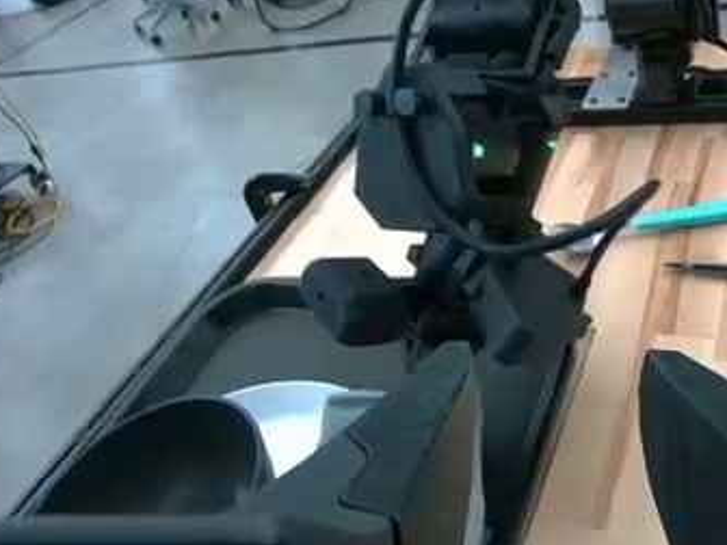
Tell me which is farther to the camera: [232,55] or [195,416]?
[232,55]

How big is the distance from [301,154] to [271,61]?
106.7cm

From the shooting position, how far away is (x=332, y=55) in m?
3.467

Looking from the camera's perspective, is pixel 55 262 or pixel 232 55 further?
pixel 232 55

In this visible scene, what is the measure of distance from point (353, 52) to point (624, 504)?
3.219 meters

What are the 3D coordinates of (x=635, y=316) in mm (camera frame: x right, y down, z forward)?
(202, 34, 498)

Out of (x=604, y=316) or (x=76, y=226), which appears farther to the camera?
(x=76, y=226)

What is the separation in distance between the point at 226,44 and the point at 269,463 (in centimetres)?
394.3

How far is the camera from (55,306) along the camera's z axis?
8.419 ft

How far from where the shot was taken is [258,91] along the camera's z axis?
134.58 inches

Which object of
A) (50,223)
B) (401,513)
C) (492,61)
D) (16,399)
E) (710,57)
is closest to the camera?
(401,513)

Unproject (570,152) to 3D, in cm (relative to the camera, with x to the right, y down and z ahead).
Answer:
(21.0, -12.2, 68.6)

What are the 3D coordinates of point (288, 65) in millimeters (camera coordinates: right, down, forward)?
(-352, -1018, 3538)

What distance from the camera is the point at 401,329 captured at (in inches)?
15.24

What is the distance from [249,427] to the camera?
0.444 metres

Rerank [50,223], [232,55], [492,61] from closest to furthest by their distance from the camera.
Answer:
1. [492,61]
2. [50,223]
3. [232,55]

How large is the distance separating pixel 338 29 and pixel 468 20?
3.523 m

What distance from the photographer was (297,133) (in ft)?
9.683

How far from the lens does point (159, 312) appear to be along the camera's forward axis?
7.647ft

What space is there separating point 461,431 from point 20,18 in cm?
646.5

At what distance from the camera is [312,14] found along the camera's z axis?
3.973 m

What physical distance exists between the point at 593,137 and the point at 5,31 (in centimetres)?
593.7

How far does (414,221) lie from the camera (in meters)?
0.326
